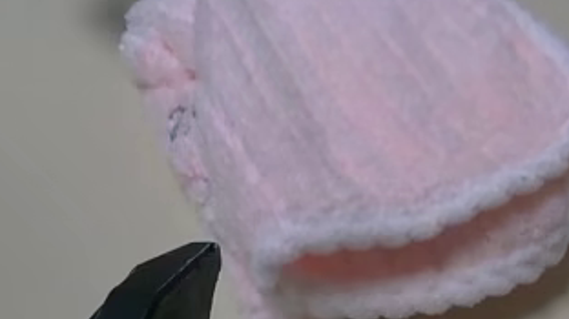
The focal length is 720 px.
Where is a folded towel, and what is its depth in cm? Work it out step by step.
Position in the image: (369, 115)
Endpoints: (191, 203), (562, 42)
Span in the image = √((562 - 191)² + (203 - 42)²) = 404 px
Physical span ≈ 13.0 cm
Depth = focal length · physical span / span in the image = 720 · 13.0 / 404 = 23.2 cm
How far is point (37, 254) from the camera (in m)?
0.229
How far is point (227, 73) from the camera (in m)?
0.222
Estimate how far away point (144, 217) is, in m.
0.238
